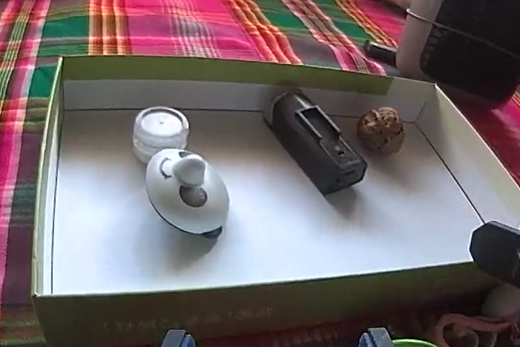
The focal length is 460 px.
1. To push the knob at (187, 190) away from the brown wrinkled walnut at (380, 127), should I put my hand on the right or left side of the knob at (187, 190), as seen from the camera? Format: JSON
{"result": "right"}
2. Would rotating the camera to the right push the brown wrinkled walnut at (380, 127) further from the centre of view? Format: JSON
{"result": "no"}
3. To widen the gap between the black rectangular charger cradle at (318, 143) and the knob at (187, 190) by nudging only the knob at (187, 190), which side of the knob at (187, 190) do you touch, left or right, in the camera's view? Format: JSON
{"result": "right"}
